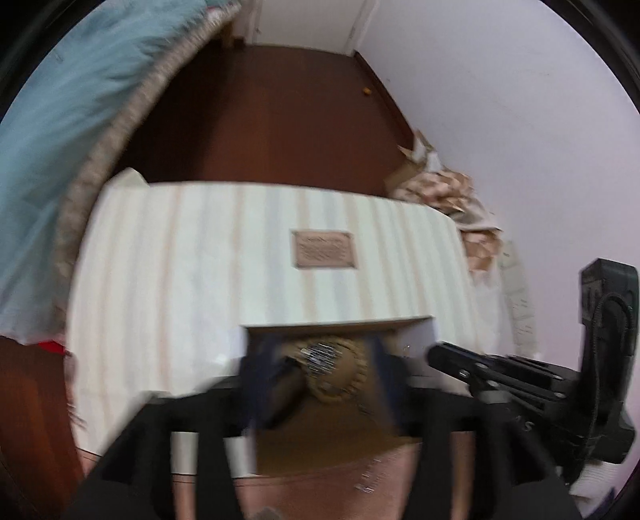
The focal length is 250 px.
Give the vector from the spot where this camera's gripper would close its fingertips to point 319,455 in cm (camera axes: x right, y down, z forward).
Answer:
(-0.2, 12.6, 4.0)

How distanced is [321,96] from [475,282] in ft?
4.068

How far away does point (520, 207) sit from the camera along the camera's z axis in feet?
1.934

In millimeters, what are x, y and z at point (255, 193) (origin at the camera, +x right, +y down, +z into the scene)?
(-85, -101, 297)

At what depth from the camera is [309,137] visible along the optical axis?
98.8 cm

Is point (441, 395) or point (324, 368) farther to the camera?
point (324, 368)

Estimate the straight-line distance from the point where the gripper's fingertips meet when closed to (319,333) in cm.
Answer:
12.1

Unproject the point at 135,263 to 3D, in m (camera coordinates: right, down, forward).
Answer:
(-0.218, -0.009, 0.227)

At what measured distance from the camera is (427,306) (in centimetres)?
30.5

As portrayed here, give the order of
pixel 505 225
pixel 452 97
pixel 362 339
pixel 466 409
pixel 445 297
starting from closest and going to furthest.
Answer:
pixel 466 409 < pixel 362 339 < pixel 445 297 < pixel 505 225 < pixel 452 97

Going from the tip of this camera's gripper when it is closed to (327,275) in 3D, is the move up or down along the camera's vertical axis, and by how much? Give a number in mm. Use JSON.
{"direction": "up", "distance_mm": 30}

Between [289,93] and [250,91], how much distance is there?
21.9 cm

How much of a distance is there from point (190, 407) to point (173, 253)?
0.228 meters

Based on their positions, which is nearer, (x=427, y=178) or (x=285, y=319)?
(x=285, y=319)

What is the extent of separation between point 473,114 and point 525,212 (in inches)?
17.83

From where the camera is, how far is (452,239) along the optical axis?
1.191ft

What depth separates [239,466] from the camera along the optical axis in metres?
0.184

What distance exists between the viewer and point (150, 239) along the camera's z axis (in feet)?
0.793

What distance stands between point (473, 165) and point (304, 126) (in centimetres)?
76.5

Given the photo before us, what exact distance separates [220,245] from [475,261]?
70.6cm

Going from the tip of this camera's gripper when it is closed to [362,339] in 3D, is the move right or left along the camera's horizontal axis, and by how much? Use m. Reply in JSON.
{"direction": "right", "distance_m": 0.045}

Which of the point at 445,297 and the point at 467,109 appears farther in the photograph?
the point at 467,109

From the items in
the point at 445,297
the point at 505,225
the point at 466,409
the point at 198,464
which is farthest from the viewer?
the point at 505,225

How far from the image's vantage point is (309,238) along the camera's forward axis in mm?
294

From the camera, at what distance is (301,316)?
260mm

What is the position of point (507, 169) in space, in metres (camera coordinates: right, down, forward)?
(0.638, -0.349, 0.611)

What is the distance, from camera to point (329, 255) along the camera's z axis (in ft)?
0.962
